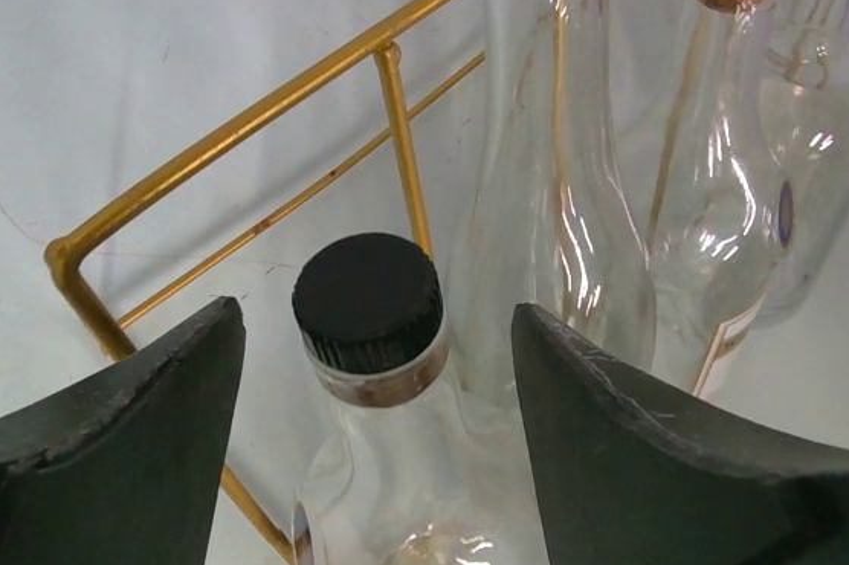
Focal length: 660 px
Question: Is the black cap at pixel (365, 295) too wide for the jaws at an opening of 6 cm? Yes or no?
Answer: No

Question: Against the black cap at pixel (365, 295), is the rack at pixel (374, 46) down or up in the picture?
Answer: Up

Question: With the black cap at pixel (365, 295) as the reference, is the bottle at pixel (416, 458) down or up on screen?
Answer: Down

